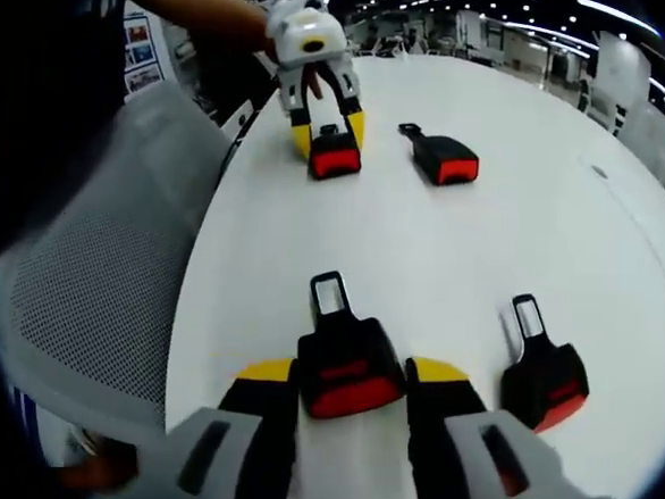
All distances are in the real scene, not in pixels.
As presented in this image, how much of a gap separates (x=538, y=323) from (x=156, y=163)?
40.4cm

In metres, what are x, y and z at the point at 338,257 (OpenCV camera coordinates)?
(0.005, 0.006, 0.176)

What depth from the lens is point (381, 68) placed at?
0.717 metres

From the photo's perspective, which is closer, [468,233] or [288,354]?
[288,354]

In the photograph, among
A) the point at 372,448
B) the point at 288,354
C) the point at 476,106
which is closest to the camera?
the point at 372,448

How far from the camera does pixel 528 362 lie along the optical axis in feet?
0.270

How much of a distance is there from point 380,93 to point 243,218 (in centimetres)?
43.6

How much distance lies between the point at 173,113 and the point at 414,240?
370 mm

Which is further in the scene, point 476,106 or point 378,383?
point 476,106

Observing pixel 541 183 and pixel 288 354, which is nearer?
pixel 288 354

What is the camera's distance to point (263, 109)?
1.694ft

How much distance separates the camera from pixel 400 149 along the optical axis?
0.861ft

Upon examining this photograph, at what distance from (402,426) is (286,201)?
21.0 cm

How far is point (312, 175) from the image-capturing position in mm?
254

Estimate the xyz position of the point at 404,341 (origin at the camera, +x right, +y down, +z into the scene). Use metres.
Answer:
(0.041, 0.053, 0.127)

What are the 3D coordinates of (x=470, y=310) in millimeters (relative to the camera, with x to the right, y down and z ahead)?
(86, 38, 129)

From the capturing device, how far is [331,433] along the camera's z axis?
10.1cm

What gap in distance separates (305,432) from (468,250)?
0.162 m

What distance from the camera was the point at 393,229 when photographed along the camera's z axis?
0.602 ft

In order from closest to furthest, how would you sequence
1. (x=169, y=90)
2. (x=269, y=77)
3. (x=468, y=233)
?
(x=468, y=233), (x=169, y=90), (x=269, y=77)

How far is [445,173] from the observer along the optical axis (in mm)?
192

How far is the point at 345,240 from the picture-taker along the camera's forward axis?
0.607ft

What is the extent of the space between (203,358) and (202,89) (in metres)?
1.356
